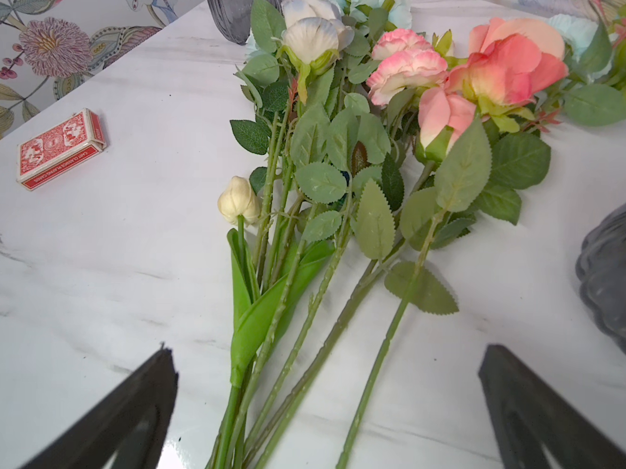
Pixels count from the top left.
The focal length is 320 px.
The sideways correction needed to align the end effector with the stem located at (436,220) is 7.5 centimeters to the right.
The straight-line distance between the gripper tips and the cream tulip bud located at (238,200) is 19.9 centimeters.
The distance separating the red card box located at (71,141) from the fingertips is 42.9 centimeters.
Moving straight along its axis, the tool tip reaches the level of the stem located at (436,220) after 12.7 centimeters.
